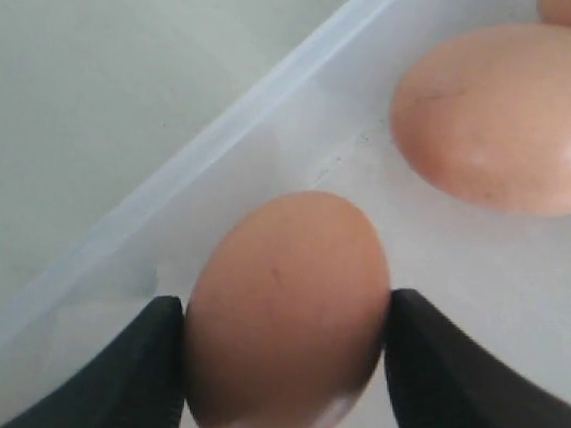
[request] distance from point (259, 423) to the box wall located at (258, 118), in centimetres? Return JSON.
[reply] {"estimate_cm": 8.9}
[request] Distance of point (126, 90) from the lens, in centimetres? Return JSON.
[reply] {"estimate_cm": 16.6}
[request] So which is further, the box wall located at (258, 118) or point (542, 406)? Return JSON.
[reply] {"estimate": "box wall located at (258, 118)"}
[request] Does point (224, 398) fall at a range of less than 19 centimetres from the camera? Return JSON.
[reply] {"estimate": true}
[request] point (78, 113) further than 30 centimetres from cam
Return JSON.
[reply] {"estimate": false}
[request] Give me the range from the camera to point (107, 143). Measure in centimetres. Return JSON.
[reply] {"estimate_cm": 16.3}
